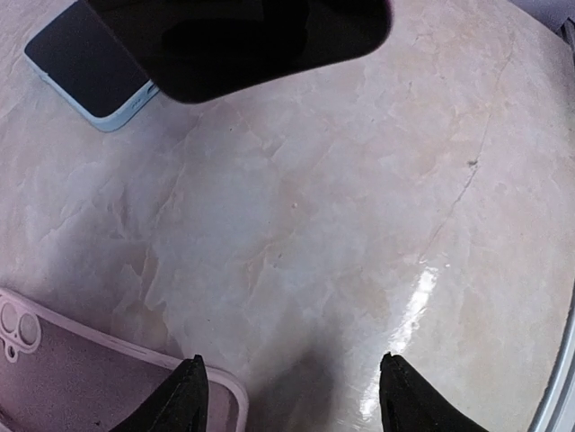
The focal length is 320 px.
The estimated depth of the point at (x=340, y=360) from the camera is 12.3 centimetres.
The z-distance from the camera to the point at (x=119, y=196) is 14.2 centimetres.
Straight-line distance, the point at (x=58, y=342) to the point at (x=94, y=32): 19.3 centimetres.
